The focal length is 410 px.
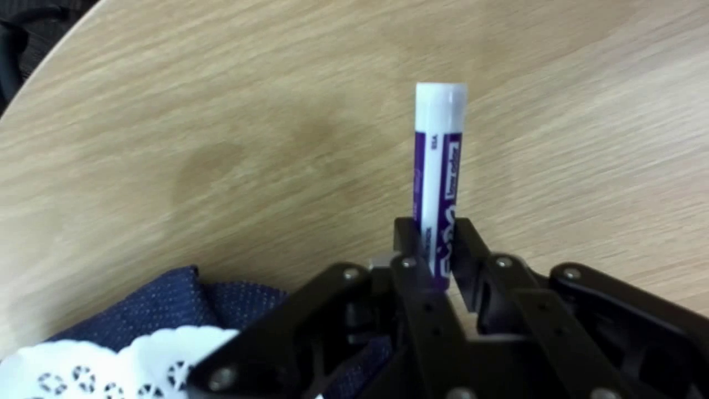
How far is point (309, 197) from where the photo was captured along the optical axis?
0.774ft

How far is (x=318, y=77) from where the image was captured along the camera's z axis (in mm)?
217

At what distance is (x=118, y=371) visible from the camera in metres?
0.187

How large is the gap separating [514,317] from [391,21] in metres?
0.161

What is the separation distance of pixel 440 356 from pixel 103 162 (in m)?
0.238

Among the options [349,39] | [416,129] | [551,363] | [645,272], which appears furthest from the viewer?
[645,272]

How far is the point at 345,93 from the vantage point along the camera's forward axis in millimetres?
218

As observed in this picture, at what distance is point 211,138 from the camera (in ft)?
0.758

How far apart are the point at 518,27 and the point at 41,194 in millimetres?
290

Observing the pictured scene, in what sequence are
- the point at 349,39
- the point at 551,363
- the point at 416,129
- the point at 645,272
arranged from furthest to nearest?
1. the point at 645,272
2. the point at 349,39
3. the point at 416,129
4. the point at 551,363

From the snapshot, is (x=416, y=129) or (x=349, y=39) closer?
(x=416, y=129)

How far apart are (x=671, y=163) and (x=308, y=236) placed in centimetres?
20.0

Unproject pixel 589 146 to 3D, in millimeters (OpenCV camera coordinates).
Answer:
(122, -29, 214)

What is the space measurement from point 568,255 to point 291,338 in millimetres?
194

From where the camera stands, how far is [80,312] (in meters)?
0.273

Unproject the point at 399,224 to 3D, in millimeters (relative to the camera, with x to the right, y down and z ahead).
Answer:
(16, 9, 160)

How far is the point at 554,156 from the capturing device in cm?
21.7

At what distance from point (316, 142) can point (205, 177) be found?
7.0 centimetres

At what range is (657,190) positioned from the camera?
0.217 meters

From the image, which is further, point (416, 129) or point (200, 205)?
point (200, 205)

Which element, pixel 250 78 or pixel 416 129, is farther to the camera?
pixel 250 78

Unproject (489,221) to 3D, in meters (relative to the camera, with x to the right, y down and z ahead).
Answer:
(0.075, 0.011, 0.230)

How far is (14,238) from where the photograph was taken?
26.1 cm
